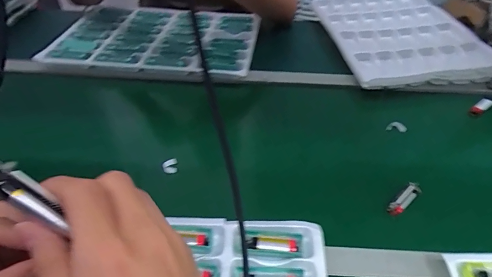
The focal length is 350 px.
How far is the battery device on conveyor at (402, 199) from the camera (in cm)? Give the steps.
Edges: (418, 184), (389, 214)
Real span ≈ 6.1 cm
Span in the image = sqrt((418 - 389)^2 + (214 - 184)^2) = 42 px
Depth = focal length * real span / span in the image = 350 * 6.1 / 42 = 50.8 cm
